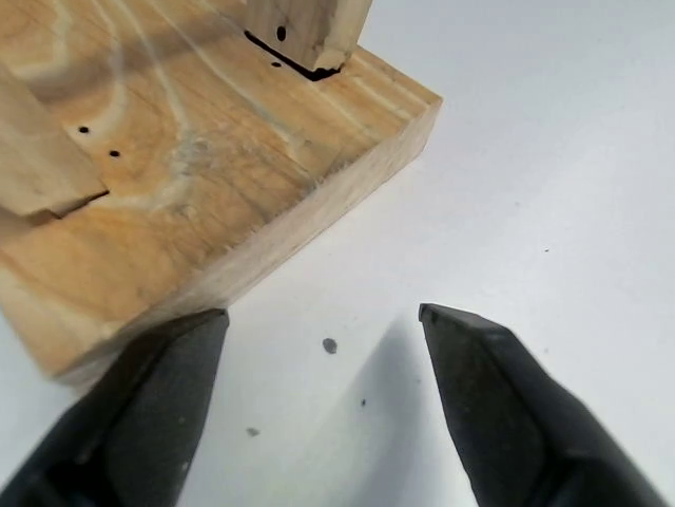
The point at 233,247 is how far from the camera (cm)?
8.9 cm
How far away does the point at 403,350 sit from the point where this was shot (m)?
0.111 m
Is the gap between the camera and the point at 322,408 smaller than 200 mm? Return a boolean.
True
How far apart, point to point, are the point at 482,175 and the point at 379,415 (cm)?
12.2 cm
